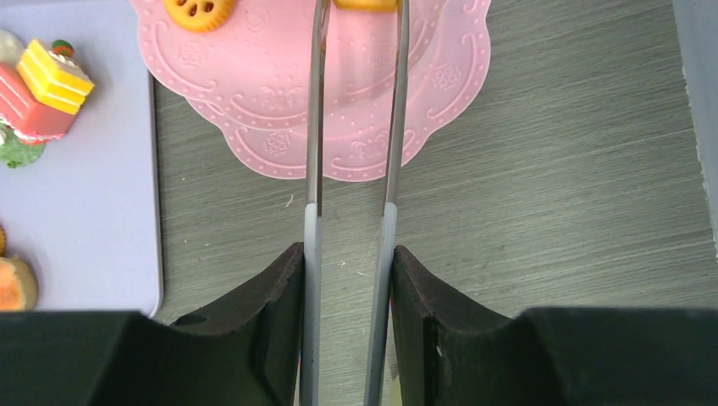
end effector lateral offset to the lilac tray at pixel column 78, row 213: left: 259 mm
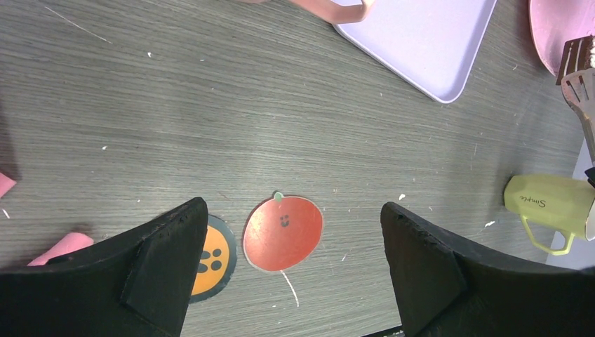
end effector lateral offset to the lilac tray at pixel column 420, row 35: right: 139 mm
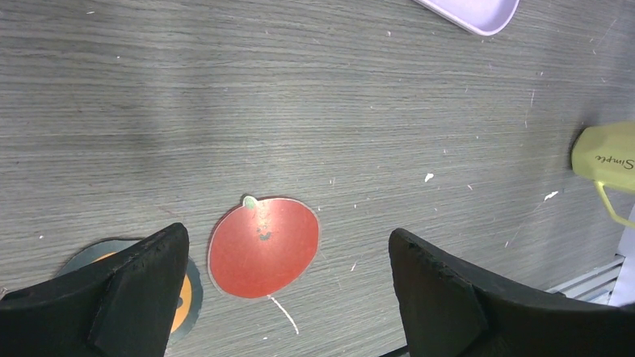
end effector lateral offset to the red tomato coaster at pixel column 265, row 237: left: 17 mm
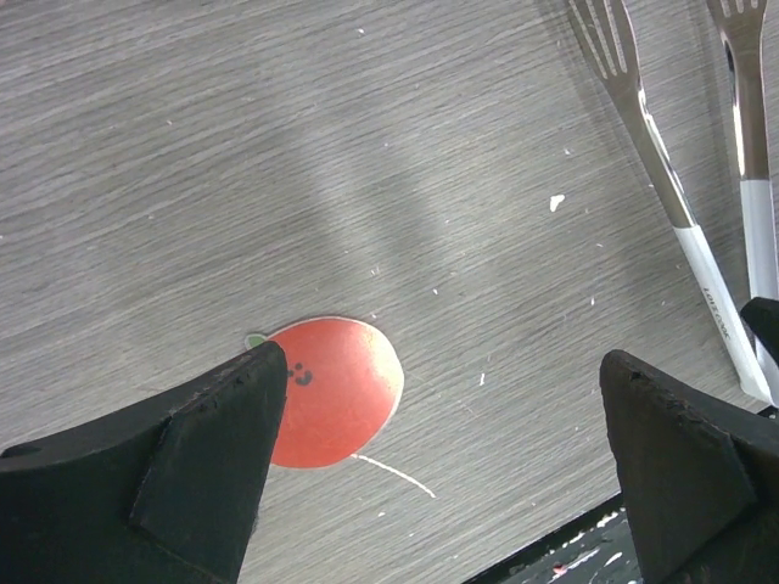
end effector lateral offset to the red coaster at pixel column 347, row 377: left: 50 mm
